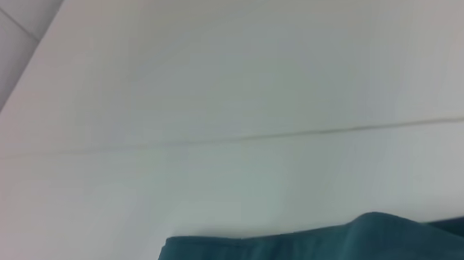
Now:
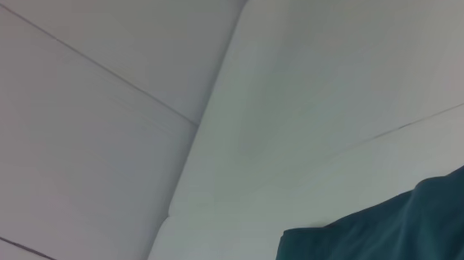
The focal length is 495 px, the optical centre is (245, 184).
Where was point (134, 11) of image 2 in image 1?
out of view
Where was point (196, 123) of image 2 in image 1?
[34, 40]
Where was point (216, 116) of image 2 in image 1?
[66, 38]
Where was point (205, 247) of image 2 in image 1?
[31, 222]
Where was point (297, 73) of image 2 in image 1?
[200, 15]
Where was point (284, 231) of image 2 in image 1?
[168, 239]
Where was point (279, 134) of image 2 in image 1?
[166, 90]
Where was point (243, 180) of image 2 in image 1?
[104, 140]
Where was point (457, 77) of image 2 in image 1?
[447, 85]
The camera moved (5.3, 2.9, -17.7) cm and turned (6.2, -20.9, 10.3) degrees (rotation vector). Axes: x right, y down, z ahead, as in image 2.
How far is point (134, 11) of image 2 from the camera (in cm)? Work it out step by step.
Same point in image 1: out of view, so can't triangulate
Estimated depth ≈ 103.4 cm
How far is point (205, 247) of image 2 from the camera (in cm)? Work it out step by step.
Same point in image 1: (31, 222)
Lens distortion: small
With the camera's turn undone = (31, 222) rotated by (-6.2, 20.9, -10.3) degrees = (235, 291)
Parallax in y = 291 − 247 = 44 px
Pixels from centre = 291 − 184 = 107 px
Depth = (focal length × move down − pixels from centre × move ahead) ÷ parallax = (495 × 2.9 − 107 × (-17.7)) ÷ 44 = (1435.5 − (-1893.9)) ÷ 44 = 3329.4 ÷ 44 = 75.7 cm
